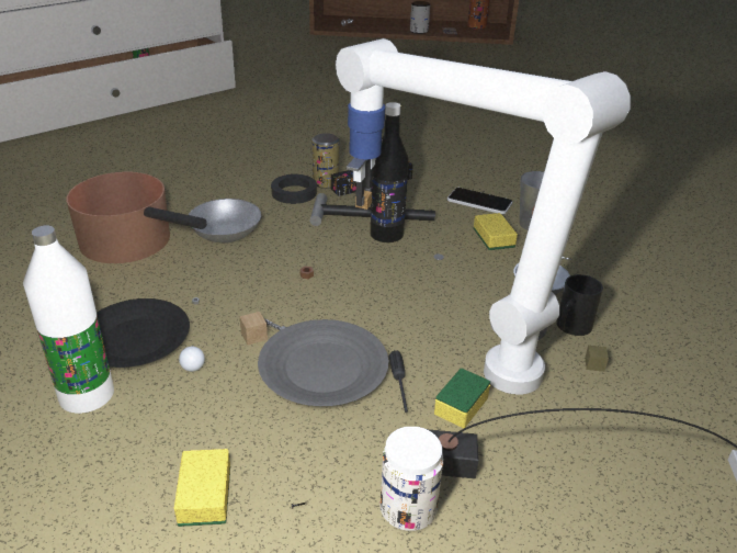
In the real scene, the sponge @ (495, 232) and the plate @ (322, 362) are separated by 54 cm, point to point.
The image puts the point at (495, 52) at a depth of 274 cm.
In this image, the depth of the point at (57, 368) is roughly 108 cm.
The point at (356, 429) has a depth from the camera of 112 cm.
